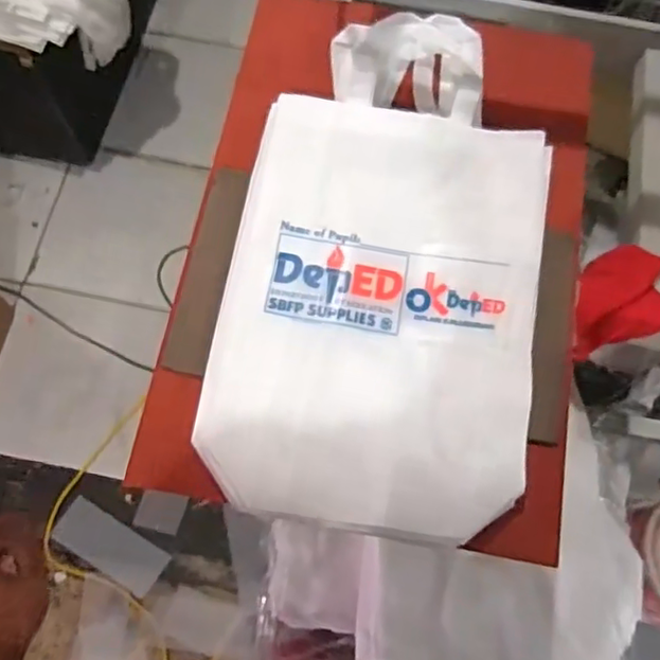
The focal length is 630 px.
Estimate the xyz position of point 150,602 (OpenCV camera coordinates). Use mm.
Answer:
(-390, 592, 1360)

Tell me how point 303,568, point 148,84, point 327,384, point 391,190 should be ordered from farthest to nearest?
point 148,84 → point 303,568 → point 391,190 → point 327,384

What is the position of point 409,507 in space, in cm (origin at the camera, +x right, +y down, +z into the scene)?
(6.8, 15.3, 54.0)

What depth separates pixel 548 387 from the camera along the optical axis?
2.019 ft

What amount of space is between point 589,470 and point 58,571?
114.4cm

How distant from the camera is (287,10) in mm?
752

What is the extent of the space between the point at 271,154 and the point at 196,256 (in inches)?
5.18

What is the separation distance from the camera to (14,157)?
64.19 inches

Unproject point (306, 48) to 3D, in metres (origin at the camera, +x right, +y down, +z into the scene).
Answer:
(-0.027, -0.329, 0.736)

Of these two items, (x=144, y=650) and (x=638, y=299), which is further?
(x=144, y=650)

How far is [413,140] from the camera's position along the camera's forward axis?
65.5 cm

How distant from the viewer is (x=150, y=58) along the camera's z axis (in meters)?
1.728

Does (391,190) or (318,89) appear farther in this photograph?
(318,89)

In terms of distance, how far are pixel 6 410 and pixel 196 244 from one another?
991mm

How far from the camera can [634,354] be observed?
117.6cm

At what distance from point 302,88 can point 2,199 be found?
45.81 inches

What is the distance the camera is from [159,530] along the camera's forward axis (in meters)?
1.338

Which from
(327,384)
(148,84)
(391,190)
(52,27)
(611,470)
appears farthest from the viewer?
(148,84)

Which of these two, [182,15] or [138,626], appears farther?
[182,15]

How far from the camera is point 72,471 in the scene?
141.7cm

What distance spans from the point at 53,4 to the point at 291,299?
0.991 m

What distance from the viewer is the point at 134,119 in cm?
168.0

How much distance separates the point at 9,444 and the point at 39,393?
0.128 meters
